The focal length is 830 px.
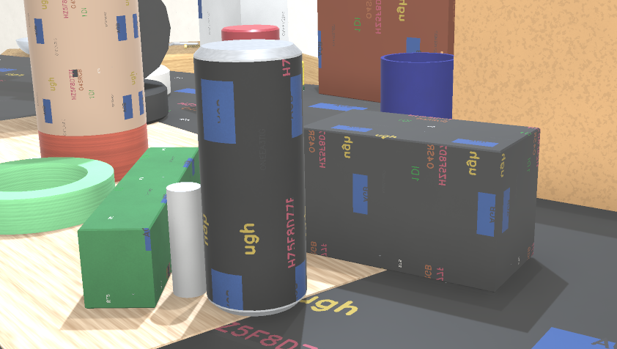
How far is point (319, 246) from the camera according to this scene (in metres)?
0.49

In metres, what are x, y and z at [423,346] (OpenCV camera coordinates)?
(0.053, 0.080, 0.385)

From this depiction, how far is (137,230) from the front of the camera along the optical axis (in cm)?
41.7

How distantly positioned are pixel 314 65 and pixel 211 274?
6.064 ft

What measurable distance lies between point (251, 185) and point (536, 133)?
0.17 metres

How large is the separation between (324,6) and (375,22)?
0.08 meters

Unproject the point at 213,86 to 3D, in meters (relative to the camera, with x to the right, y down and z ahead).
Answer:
(-0.044, -0.041, 0.386)

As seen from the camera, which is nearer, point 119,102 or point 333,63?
point 119,102

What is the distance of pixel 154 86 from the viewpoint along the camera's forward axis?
35.56 inches

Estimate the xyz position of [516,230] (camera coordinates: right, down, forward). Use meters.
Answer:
(0.116, 0.031, 0.457)

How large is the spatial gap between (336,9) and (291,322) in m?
0.64

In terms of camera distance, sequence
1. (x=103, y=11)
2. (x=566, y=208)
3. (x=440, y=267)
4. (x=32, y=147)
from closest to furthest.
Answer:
(x=440, y=267) < (x=566, y=208) < (x=103, y=11) < (x=32, y=147)

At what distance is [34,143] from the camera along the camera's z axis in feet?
2.63

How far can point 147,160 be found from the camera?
21.72 inches

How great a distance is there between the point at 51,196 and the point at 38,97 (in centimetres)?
13.8

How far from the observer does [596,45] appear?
21.78 inches

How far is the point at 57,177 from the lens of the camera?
0.63m

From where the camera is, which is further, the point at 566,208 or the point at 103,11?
the point at 103,11

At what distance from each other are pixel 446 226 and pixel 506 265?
40 millimetres

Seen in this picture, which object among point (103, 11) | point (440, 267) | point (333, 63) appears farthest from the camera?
point (333, 63)

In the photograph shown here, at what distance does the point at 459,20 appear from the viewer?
2.004ft

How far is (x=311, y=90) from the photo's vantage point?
1.07 meters
